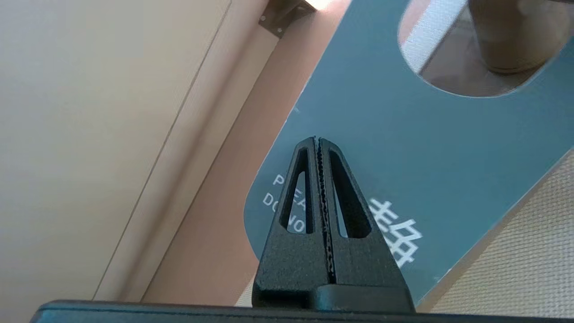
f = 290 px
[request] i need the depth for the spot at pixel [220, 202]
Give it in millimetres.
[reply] 491 millimetres.
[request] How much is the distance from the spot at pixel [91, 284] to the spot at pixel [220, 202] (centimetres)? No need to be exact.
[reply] 27 centimetres.
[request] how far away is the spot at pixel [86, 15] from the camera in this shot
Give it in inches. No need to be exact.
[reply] 13 inches.
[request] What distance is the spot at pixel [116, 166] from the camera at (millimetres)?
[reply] 427 millimetres.
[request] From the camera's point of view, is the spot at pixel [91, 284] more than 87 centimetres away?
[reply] No.
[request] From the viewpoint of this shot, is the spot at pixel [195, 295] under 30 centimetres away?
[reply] No.
